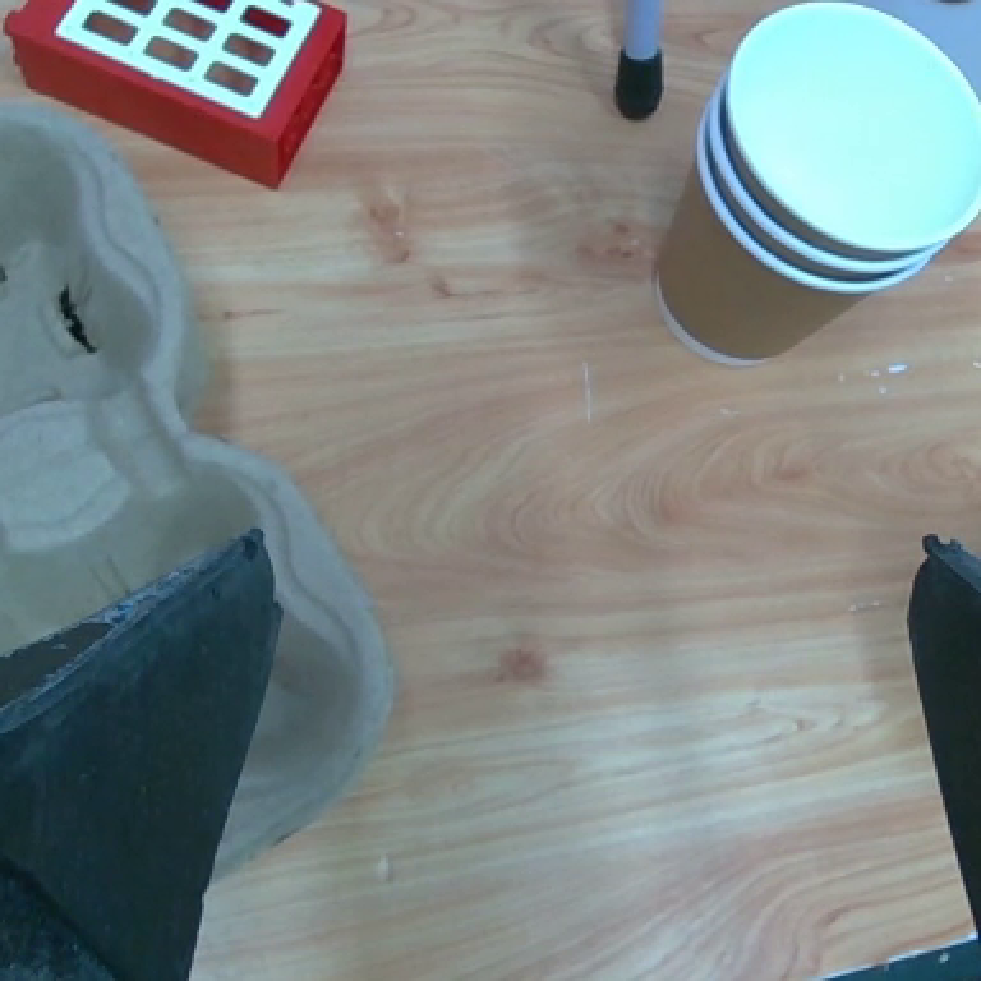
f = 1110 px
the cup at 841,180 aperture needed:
8.1 cm
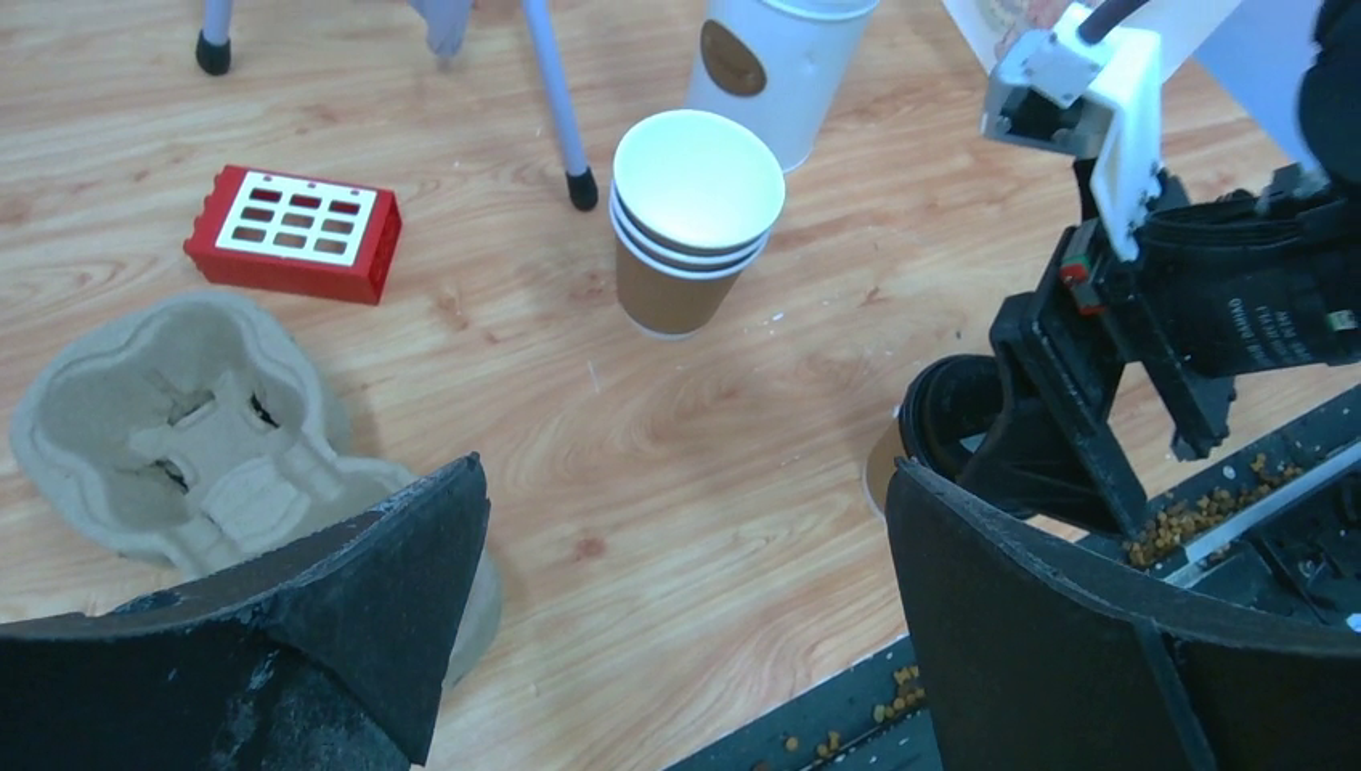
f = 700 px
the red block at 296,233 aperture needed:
6.8 cm
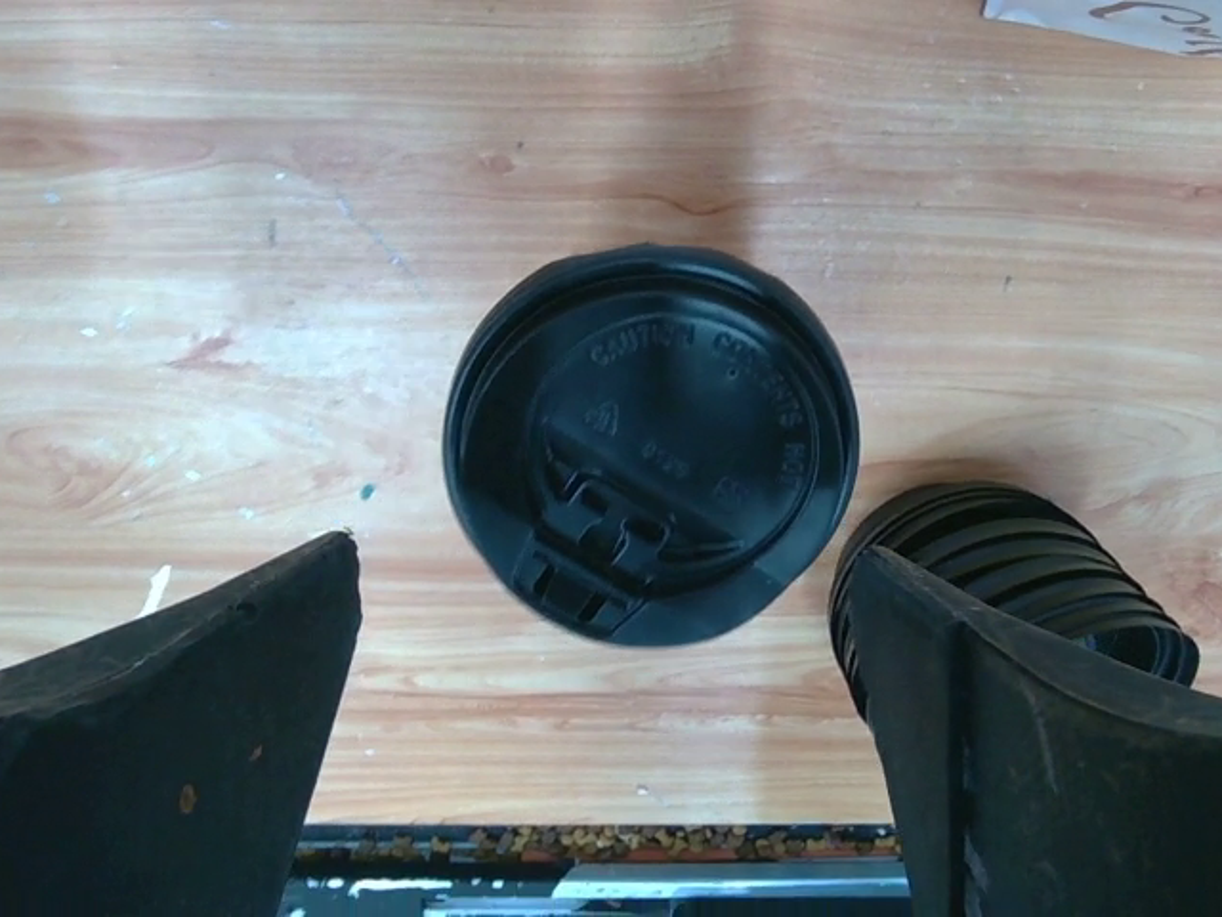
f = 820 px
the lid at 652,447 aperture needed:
8.5 cm
